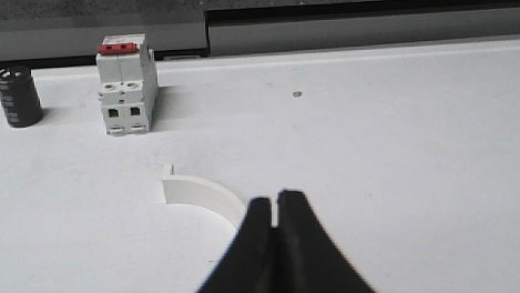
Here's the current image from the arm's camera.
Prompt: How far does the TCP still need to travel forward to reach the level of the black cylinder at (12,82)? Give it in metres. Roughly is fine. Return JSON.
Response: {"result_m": 0.33}

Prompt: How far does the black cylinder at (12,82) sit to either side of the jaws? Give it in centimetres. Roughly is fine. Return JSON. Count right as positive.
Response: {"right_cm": -22}

